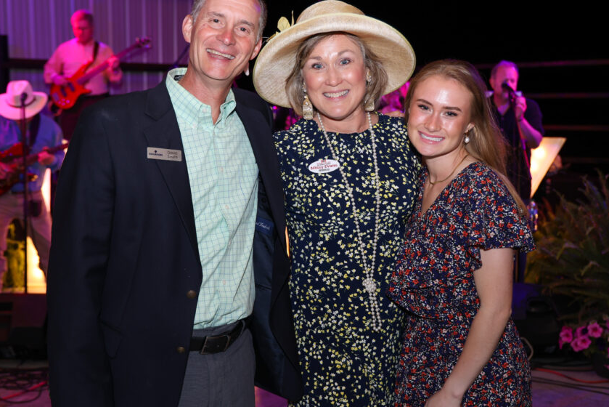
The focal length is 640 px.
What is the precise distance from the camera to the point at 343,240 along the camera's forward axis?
7.32 ft

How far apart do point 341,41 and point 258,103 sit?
397mm

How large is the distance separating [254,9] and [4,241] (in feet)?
15.2

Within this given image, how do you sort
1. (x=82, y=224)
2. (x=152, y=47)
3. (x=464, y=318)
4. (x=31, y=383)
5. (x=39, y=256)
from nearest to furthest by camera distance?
1. (x=82, y=224)
2. (x=464, y=318)
3. (x=31, y=383)
4. (x=39, y=256)
5. (x=152, y=47)

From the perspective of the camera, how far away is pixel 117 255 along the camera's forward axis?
5.66 feet

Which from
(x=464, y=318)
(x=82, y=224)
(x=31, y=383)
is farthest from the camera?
(x=31, y=383)

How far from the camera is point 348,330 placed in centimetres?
222

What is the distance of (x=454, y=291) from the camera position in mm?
1983

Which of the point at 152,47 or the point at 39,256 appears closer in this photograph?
the point at 39,256

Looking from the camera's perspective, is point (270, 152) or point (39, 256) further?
point (39, 256)

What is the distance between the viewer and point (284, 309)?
2152 mm

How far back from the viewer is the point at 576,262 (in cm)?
456

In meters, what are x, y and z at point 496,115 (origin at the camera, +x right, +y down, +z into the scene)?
(1.66, -0.76, 5.50)

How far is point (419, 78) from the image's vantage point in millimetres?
2104

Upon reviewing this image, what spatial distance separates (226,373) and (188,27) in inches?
43.7

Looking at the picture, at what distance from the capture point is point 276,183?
2.08 meters

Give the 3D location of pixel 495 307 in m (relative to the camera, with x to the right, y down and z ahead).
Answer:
(0.56, 0.30, 1.88)

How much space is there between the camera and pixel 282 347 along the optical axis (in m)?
2.12

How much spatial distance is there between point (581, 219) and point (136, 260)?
393 centimetres

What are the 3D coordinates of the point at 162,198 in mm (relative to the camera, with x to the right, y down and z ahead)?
(-388, -13, 1749)

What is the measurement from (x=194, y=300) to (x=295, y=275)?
58cm

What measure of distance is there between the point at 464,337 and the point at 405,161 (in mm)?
688

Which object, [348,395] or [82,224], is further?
[348,395]
